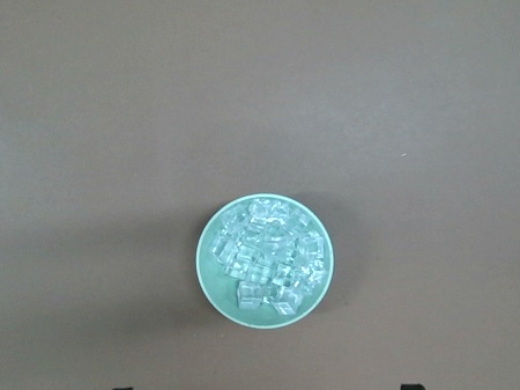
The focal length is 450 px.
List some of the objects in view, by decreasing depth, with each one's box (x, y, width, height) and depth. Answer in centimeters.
- clear ice cube: [272, 263, 20, 24]; 46.0 cm
- clear ice cube: [270, 287, 33, 28]; 45.9 cm
- clear ice cube: [261, 234, 34, 29]; 45.7 cm
- clear ice cube: [297, 231, 28, 31]; 45.7 cm
- clear ice cube: [247, 262, 26, 23]; 45.6 cm
- clear ice cube: [284, 208, 26, 28]; 45.3 cm
- clear ice cube: [236, 244, 24, 19]; 45.2 cm
- clear ice cube: [237, 281, 26, 28]; 45.2 cm
- clear ice cube: [225, 259, 26, 21]; 45.2 cm
- clear ice cube: [237, 226, 25, 20]; 45.1 cm
- clear ice cube: [215, 240, 23, 26]; 44.9 cm
- clear ice cube: [268, 200, 22, 26]; 44.8 cm
- mint green bowl: [196, 193, 138, 136]; 44.7 cm
- clear ice cube: [248, 198, 25, 30]; 44.6 cm
- clear ice cube: [209, 234, 19, 23]; 44.6 cm

